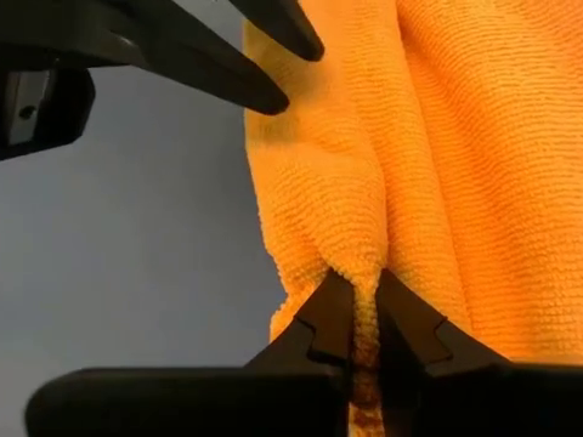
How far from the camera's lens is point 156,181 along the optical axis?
24.2 centimetres

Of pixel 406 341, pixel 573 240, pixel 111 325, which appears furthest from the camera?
pixel 111 325

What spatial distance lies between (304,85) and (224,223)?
90 mm

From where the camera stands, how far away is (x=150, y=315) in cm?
22.3

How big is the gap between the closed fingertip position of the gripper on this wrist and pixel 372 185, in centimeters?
2.9

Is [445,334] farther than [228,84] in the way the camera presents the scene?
No

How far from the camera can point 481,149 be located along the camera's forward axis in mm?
131

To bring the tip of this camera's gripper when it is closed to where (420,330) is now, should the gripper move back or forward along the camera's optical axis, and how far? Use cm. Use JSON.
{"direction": "back", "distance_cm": 4.0}

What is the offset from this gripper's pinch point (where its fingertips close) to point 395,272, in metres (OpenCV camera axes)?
(0.012, -0.004, 0.002)

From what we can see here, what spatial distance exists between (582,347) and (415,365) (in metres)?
0.077

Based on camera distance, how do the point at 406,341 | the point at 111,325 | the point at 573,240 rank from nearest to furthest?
the point at 406,341
the point at 573,240
the point at 111,325

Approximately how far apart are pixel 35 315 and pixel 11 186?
131mm

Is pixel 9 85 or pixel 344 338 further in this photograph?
pixel 9 85

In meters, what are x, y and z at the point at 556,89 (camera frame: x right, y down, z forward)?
(0.087, -0.042, 0.123)

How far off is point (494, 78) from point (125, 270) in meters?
0.219

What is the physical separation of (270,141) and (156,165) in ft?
0.451

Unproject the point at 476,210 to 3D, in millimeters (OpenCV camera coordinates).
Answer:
(63, -3, 130)

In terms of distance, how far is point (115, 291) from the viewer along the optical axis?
0.810 feet

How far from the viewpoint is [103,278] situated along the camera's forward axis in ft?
0.842

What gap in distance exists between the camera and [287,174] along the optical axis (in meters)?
0.117

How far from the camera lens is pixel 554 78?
0.409 ft

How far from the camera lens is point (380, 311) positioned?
8.0 centimetres

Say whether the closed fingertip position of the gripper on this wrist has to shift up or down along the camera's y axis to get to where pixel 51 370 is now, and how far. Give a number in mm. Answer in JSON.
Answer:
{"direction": "down", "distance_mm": 84}

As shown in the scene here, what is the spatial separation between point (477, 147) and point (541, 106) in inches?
0.90

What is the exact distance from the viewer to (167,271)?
22.1 cm

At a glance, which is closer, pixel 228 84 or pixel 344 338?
pixel 344 338

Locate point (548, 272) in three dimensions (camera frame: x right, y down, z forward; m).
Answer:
(0.076, 0.016, 0.112)
